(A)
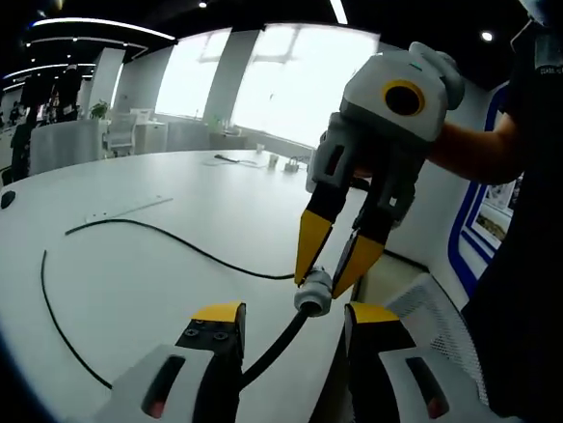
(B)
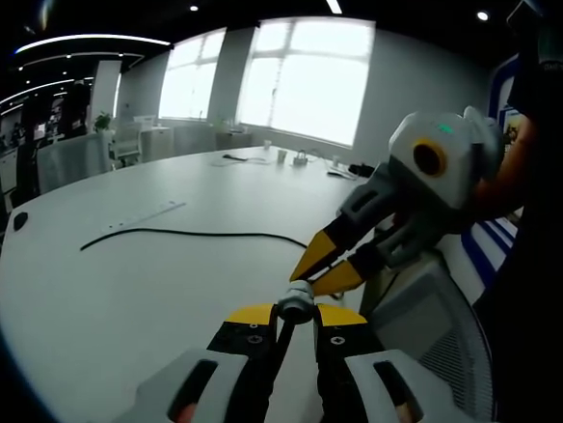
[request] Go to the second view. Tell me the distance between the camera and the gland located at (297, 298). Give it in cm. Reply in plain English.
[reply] The gland located at (297, 298) lies at roughly 10.7 centimeters from the camera.
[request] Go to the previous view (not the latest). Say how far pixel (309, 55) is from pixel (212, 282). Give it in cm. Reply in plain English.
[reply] Straight-line distance, pixel (309, 55) to pixel (212, 282): 300.9 centimeters.
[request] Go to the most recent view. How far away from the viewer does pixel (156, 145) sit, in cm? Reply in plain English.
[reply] The distance from the camera to pixel (156, 145) is 292.6 centimeters.
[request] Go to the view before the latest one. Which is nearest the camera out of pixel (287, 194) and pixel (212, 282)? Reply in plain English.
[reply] Of pixel (287, 194) and pixel (212, 282), the one in front from the camera's view is pixel (212, 282).
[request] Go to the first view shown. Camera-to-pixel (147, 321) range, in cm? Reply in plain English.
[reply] Along the camera's viewing axis, pixel (147, 321) is 21.6 centimeters out.
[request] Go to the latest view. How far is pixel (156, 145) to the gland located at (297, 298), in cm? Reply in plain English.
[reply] Straight-line distance, pixel (156, 145) to the gland located at (297, 298): 375.6 centimeters.
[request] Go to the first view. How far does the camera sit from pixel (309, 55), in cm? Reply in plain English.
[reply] The estimated depth of pixel (309, 55) from the camera is 222.0 centimeters.
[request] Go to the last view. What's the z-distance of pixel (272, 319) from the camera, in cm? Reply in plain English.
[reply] Measured from the camera, pixel (272, 319) is 9.0 centimeters away.
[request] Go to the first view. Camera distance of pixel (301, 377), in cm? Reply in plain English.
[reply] Along the camera's viewing axis, pixel (301, 377) is 20.8 centimeters out.
